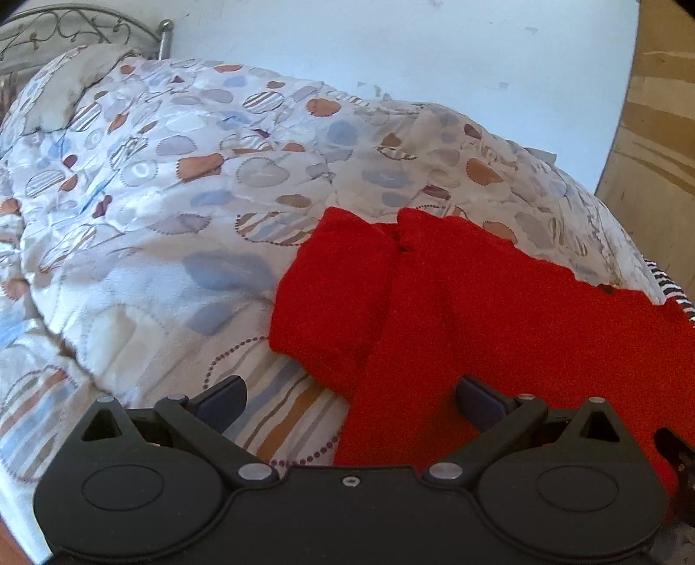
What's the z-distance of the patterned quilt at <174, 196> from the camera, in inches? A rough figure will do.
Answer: In camera coordinates, the patterned quilt at <174, 196> has a depth of 12 inches.
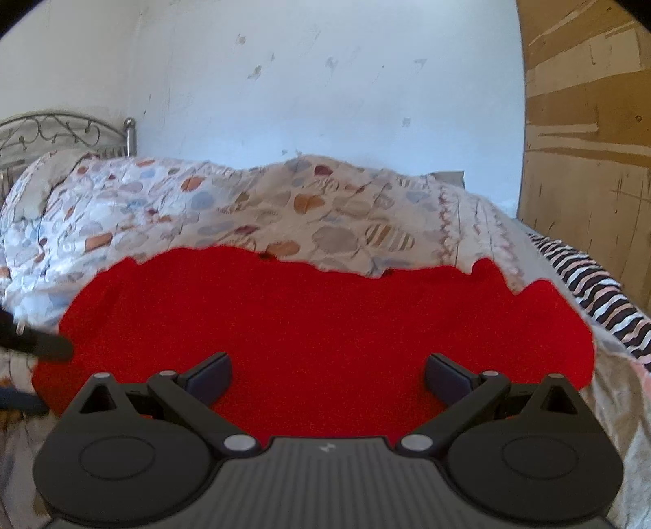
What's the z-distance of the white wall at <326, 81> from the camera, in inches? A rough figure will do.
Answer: In camera coordinates, the white wall at <326, 81> has a depth of 49 inches.
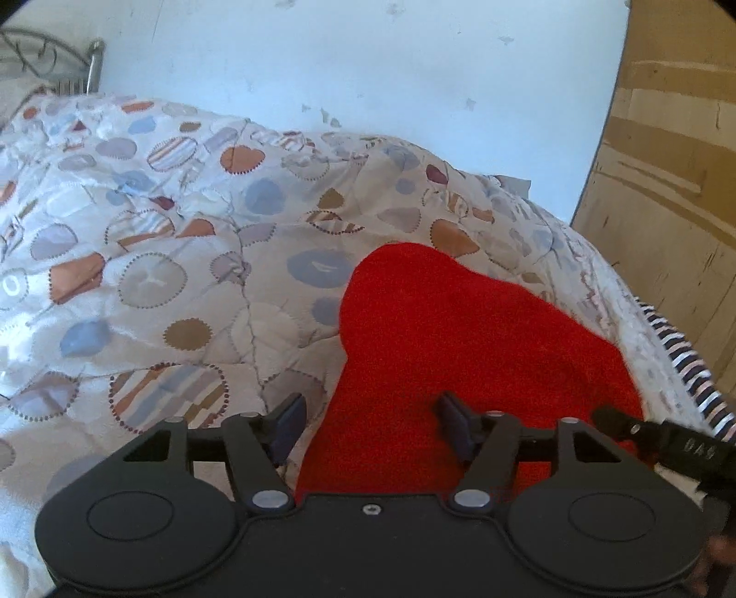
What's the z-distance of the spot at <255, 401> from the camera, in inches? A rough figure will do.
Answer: In camera coordinates, the spot at <255, 401> has a depth of 8 inches.
